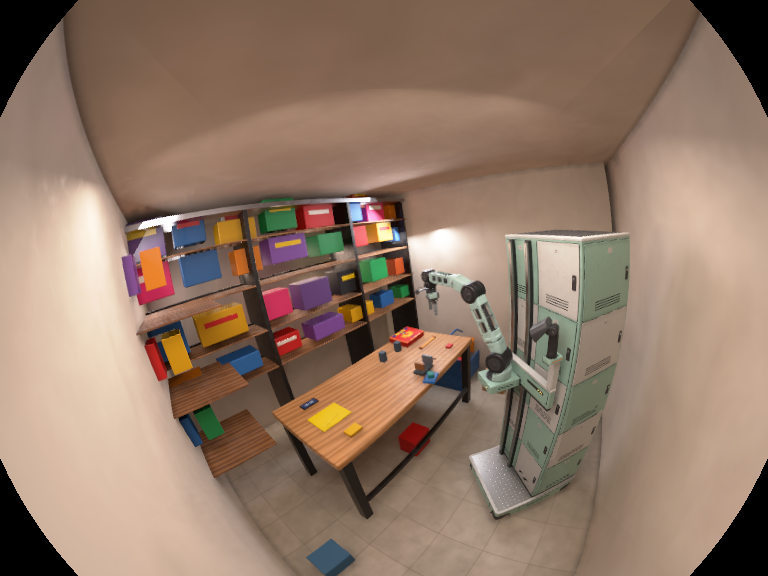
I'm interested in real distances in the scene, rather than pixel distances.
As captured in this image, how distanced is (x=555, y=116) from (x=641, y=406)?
5.130 ft

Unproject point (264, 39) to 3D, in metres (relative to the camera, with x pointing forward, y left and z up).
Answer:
(0.316, 0.262, 0.546)

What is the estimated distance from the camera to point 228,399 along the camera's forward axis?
6.684 ft

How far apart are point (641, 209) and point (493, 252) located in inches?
66.40

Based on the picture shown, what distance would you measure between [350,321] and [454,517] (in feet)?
6.709

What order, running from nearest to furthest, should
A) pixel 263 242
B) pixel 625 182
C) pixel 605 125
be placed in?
pixel 605 125
pixel 625 182
pixel 263 242

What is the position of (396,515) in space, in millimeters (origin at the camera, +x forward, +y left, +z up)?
(1254, -87, -1578)

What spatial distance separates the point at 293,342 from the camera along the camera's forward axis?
6.819 feet

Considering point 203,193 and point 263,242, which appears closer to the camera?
point 203,193

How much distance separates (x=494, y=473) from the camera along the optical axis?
131.3 centimetres

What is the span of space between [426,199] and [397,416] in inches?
95.06

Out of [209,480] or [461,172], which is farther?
[461,172]

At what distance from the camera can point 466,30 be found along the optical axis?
0.363 m

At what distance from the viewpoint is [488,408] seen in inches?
87.08

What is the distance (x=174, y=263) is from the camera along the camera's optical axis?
1.678 metres

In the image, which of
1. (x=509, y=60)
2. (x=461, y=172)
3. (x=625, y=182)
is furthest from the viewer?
(x=461, y=172)

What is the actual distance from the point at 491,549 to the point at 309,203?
292.6 centimetres

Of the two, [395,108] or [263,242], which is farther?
[263,242]

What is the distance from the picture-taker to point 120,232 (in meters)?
0.839

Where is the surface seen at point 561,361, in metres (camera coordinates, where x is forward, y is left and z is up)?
(0.868, -0.760, -0.315)

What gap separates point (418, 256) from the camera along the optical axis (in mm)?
3198

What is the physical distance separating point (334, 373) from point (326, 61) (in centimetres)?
316.9

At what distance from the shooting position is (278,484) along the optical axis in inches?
61.45
